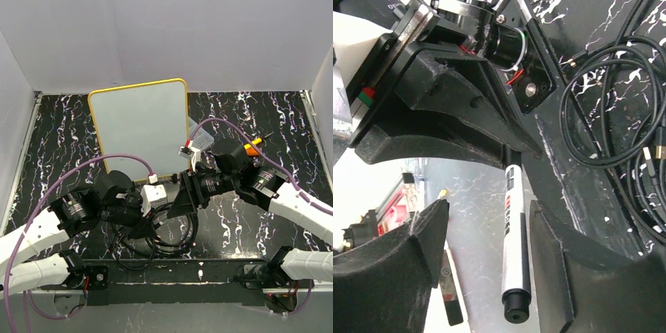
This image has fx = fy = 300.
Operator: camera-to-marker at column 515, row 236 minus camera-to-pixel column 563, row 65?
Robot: -27.4 cm
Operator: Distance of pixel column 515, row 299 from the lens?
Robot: 10.7 cm
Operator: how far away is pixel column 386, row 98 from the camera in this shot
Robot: 13.0 cm
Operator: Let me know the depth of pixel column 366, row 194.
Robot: 102.6 cm
